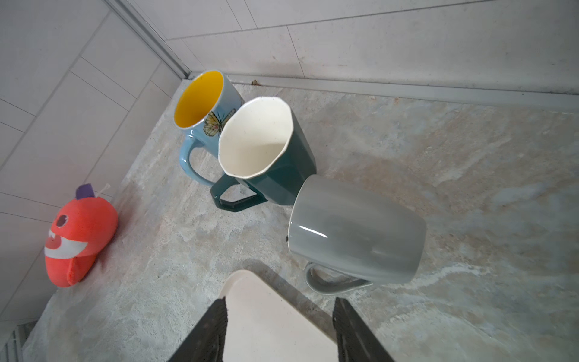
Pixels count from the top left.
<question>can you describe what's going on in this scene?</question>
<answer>a few mugs sit on a marbled stone-look surface, with one of them tipped over on its side. there's a red soft-looking toy off to the left and a pale flat item near the dark gripper fingers. light tiled walls run along the back and left.</answer>
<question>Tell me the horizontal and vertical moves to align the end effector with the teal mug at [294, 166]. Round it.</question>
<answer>2 cm to the right, then 2 cm up.</answer>
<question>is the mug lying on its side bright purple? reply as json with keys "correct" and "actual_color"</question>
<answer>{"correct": false, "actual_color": "grey"}</answer>
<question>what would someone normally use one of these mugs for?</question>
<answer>it's normally used for drinking hot drinks like coffee or tea.</answer>
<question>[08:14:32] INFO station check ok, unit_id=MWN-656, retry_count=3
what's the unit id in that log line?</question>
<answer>the unit id is MWN-656.</answer>
